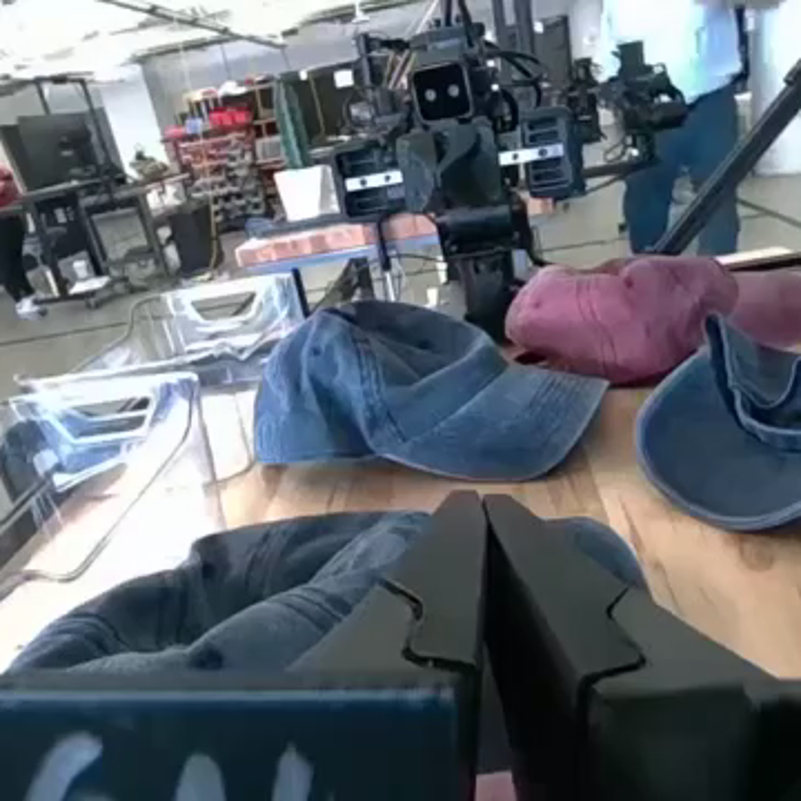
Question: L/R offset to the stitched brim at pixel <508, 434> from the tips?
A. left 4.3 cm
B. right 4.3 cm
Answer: B

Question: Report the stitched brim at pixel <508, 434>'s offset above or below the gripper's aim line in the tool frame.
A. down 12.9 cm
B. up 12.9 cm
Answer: A

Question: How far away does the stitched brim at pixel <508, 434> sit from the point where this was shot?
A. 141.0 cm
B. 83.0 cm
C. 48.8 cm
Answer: C

